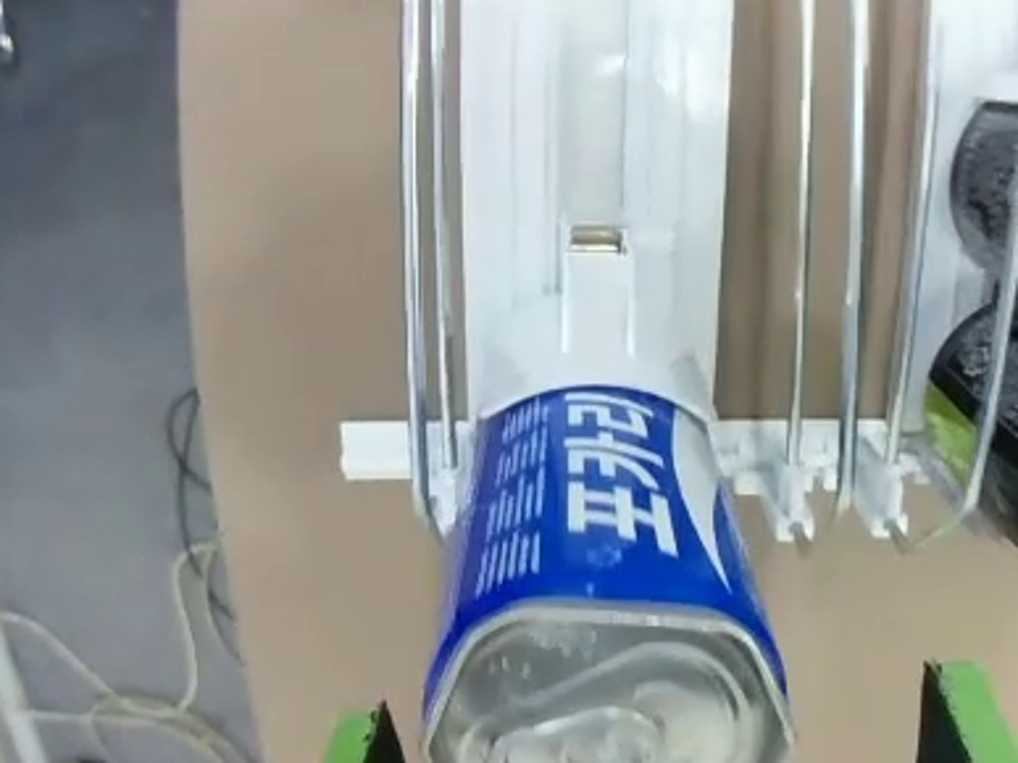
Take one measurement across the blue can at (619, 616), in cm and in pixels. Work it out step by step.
Physical size ≈ 4.2 cm
Edge pixels: (445, 616), (764, 616)
Apparent size = 764 - 445 = 319 px
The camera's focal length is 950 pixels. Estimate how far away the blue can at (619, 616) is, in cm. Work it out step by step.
Depth = focal length · physical size / apparent size = 950 · 4.2 / 319 = 12.5 cm
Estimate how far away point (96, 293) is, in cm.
114.3
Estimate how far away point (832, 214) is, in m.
0.239
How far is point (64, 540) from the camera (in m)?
1.278
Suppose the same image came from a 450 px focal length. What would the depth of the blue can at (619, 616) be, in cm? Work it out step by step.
Depth = focal length · physical size / apparent size = 450 · 4.2 / 319 = 5.9 cm
